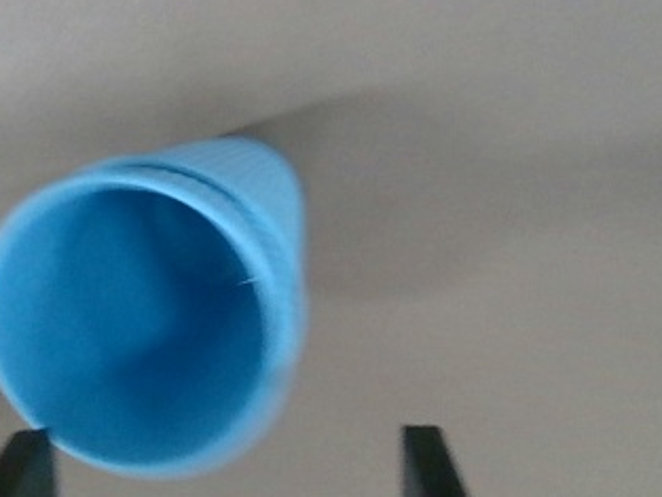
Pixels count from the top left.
The spot at pixel (654, 26) is at a depth of 11.5 inches.
Going straight from the spot at pixel (631, 379) to the spot at pixel (605, 345) covers 0.7 inches.
The camera is separated from the spot at pixel (455, 187) by 12.6 inches.
Of the pair the spot at pixel (605, 345) and the spot at pixel (26, 369), the one farther out is the spot at pixel (605, 345).
